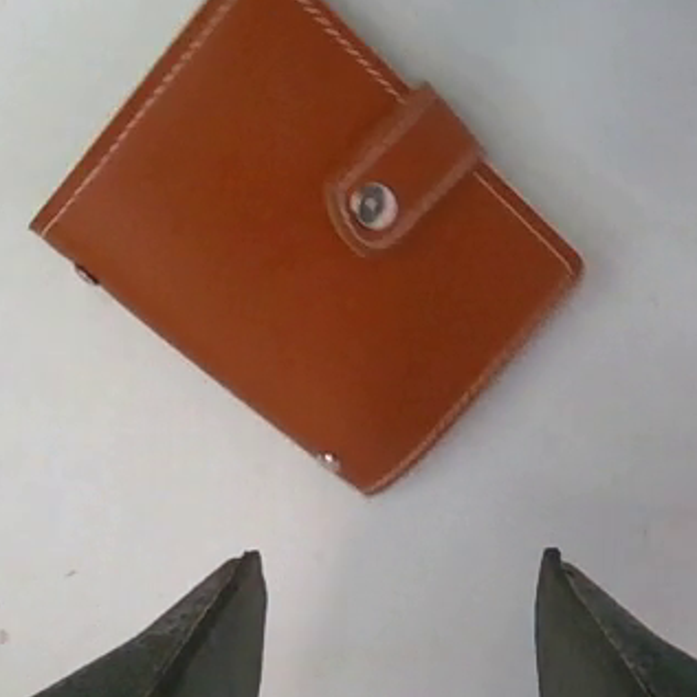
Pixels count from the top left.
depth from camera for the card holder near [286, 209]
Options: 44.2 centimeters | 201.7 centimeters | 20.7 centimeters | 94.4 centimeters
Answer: 20.7 centimeters
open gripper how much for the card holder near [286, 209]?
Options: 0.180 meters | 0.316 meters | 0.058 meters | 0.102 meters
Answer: 0.102 meters
